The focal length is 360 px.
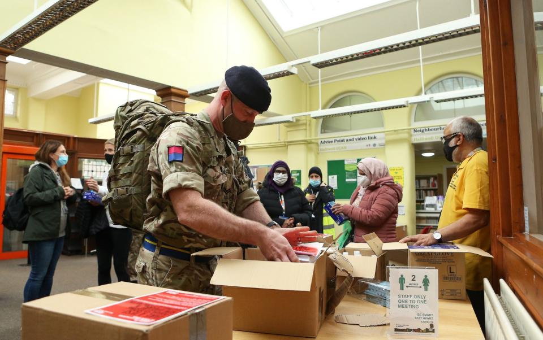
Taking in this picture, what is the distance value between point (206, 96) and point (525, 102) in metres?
4.89

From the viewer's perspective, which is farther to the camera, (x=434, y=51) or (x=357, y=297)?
(x=434, y=51)

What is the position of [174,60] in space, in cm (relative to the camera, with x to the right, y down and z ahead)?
(-135, -153, 498)

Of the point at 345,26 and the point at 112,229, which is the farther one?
the point at 345,26

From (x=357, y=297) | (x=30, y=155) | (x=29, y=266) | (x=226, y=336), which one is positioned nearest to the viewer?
(x=226, y=336)

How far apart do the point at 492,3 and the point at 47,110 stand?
31.4 ft

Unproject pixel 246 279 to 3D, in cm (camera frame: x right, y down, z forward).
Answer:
(-6, 27, 88)

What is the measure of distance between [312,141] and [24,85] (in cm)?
684

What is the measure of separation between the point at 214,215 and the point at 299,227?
33cm

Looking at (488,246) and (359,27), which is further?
(359,27)

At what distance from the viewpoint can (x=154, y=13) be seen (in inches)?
188

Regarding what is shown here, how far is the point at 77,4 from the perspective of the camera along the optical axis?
2.42 m

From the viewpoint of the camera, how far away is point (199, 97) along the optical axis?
5504 millimetres

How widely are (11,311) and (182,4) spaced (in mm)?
4343

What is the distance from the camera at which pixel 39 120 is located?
845 cm

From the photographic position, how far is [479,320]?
1513 millimetres

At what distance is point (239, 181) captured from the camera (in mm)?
1522

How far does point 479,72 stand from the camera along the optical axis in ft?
21.1

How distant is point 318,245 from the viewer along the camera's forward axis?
3.87 ft

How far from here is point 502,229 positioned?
1.37 m

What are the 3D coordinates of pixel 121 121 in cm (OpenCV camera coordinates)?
(-63, -20, 150)

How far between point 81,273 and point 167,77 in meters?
2.94

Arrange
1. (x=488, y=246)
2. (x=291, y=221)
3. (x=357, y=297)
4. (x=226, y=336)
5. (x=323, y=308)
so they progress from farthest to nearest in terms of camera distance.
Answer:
(x=291, y=221) > (x=488, y=246) > (x=357, y=297) > (x=323, y=308) > (x=226, y=336)
